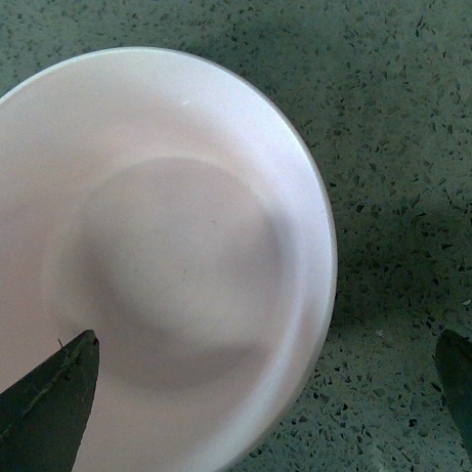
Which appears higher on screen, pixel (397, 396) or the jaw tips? The jaw tips.
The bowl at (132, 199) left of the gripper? Yes.
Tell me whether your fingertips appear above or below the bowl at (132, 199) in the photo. Below.
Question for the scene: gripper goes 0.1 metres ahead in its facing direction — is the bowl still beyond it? No.
